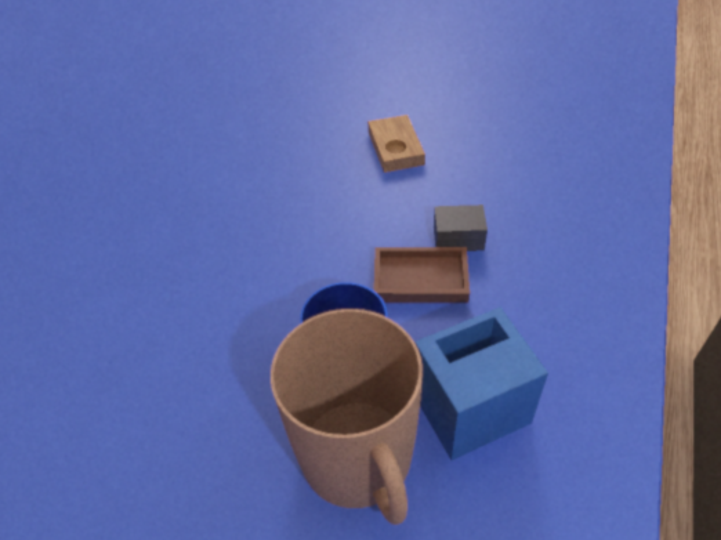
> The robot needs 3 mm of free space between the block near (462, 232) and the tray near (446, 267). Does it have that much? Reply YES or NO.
YES.
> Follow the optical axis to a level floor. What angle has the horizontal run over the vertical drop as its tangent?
~41 degrees.
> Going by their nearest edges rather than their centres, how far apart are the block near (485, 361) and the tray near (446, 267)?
~56 mm.
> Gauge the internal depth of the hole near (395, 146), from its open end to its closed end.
~6 mm.
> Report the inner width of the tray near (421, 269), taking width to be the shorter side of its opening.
~40 mm.
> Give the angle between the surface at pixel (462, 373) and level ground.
~0 degrees.
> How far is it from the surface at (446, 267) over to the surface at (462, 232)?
~30 mm.
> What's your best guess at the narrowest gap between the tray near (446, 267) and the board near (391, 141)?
~104 mm.
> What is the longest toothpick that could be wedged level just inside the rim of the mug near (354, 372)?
~79 mm.
